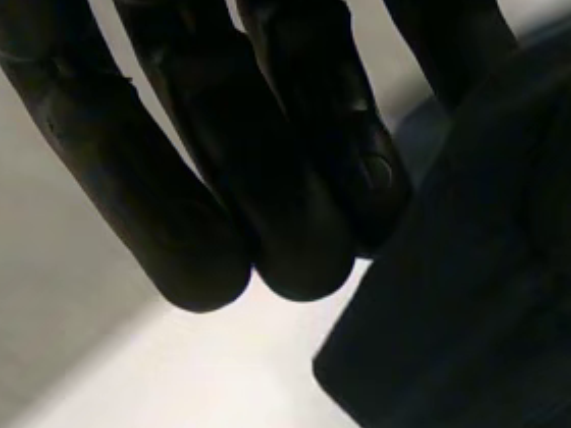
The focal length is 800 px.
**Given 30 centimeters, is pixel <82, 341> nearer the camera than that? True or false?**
False.

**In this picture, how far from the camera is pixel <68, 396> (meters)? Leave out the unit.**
0.60

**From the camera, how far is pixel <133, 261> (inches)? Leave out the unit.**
24

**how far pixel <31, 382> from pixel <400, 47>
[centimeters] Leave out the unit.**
39

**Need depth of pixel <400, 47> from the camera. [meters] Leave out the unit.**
0.67

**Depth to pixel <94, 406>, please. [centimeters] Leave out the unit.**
55

